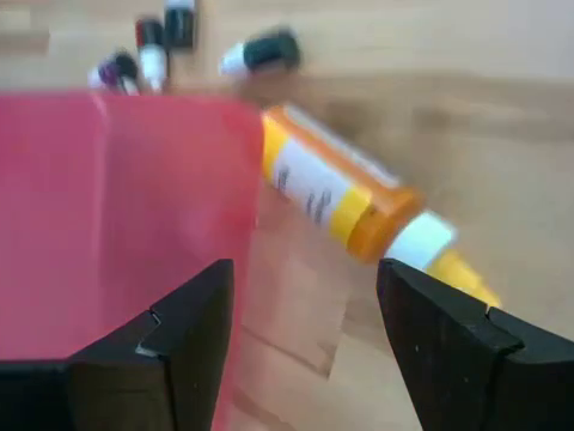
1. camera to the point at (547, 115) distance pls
0.143 m
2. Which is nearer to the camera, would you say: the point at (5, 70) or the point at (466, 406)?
The point at (466, 406)
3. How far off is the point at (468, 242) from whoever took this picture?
0.158 m
